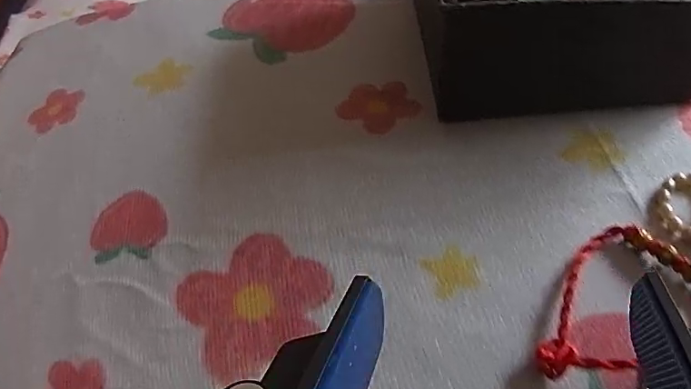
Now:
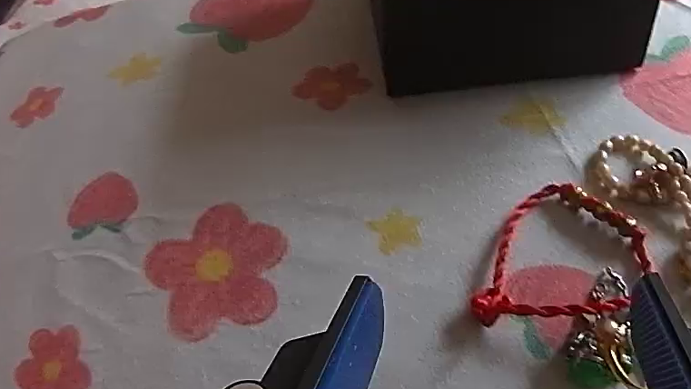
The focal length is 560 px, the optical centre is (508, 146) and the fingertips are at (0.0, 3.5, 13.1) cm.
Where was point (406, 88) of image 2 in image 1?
[458, 114]
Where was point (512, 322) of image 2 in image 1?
[577, 374]
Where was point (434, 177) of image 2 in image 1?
[491, 213]
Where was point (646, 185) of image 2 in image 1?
out of view
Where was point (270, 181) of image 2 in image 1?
[313, 210]
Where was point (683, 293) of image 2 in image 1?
out of view
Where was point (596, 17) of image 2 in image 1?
[659, 47]
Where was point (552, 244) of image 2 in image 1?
[616, 290]
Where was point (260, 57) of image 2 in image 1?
[299, 71]
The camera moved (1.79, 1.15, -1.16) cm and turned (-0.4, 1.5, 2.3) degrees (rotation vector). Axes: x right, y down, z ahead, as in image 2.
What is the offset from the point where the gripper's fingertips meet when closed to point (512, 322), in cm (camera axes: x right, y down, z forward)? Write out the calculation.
In image 1: (577, 374)
Lens distortion: large, but it has little effect on this depth
Without the rotation = (577, 374) rotated by (0.4, -1.5, -2.3) degrees = (571, 366)
Disparity in x = 571 − 512 = 59 px
Pixels from centre = 571 − 508 = 63 px
Depth = (focal length × move right − pixels from centre × move ahead) ÷ disparity = (560 × 1.79 − 63 × (-1.16)) ÷ 59 = (1002.4 − (-73.08)) ÷ 59 = 1075.48 ÷ 59 = 18.2 cm
Right of the camera ≈ 0.1 cm
Down from the camera ≈ 5.9 cm
Offset = (right, down, depth) − fingertips = (0.1, 5.9, 18.2) − (0.0, 3.5, 13.1) = (0.1, 2.4, 5.1) cm
Is that point where the fingertips would close? no
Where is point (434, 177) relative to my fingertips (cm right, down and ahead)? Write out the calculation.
In image 1: (491, 213)
Lens distortion: small
Without the rotation = (491, 213) rotated by (0.4, -1.5, -2.3) degrees = (479, 210)
Disparity in x = 479 − 434 = 45 px
Pixels from centre = 479 − 508 = -29 px
Depth = (focal length × move right − pixels from centre × move ahead) ÷ disparity = (560 × 1.79 − (-29) × (-1.16)) ÷ 45 = (1002.4 − 33.64) ÷ 45 = 968.76 ÷ 45 = 21.5 cm
Right of the camera = (x − centre x) × depth ÷ focal length = (434 − 508) × 21.5 ÷ 560 = -2.8 cm
Down from the camera = (y − centre y) × depth ÷ focal length = (177 − 146) × 21.5 ÷ 560 = 1.2 cm
Offset = (right, down, depth) − fingertips = (-2.8, 1.2, 21.5) − (0.0, 3.5, 13.1) = (-2.8, -2.3, 8.4) cm
Is that point where the fingertips would close? no
